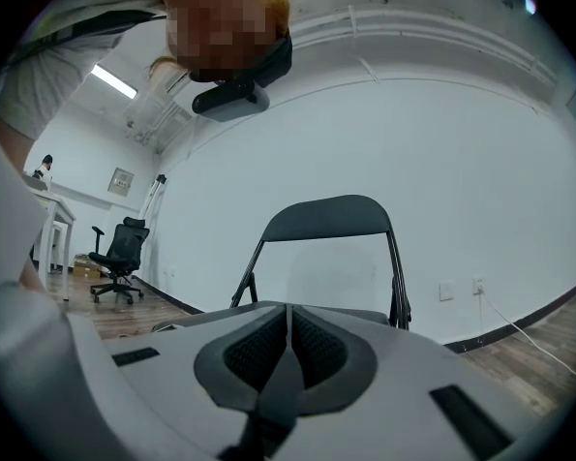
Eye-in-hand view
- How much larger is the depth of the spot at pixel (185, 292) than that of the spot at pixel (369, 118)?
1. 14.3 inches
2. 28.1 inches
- 1
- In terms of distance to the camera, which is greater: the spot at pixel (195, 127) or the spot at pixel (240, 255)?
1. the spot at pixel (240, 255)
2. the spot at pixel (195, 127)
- 2
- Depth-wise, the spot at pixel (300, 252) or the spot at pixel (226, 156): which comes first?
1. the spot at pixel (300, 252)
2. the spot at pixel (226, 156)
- 1
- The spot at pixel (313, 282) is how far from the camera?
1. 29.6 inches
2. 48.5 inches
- 1
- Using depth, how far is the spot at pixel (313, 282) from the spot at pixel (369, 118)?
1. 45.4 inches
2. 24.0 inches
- 1
